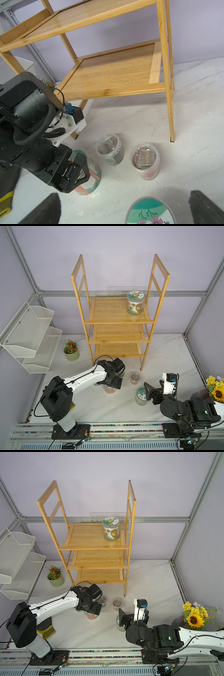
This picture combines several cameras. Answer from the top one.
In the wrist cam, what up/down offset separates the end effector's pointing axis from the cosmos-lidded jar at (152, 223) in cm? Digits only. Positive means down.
15.4
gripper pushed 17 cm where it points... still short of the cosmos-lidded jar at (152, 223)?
No
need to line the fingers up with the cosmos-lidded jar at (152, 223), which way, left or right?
right
